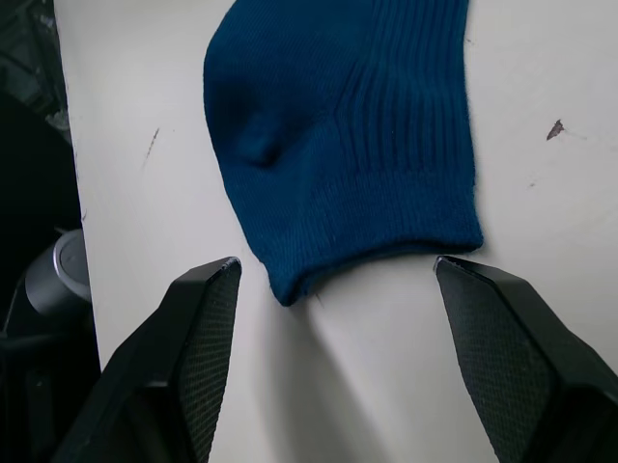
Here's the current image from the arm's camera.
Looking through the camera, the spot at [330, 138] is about 5 inches away.
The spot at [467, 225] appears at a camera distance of 4 inches.
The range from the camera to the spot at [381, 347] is 4 inches.
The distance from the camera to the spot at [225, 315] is 3 inches.
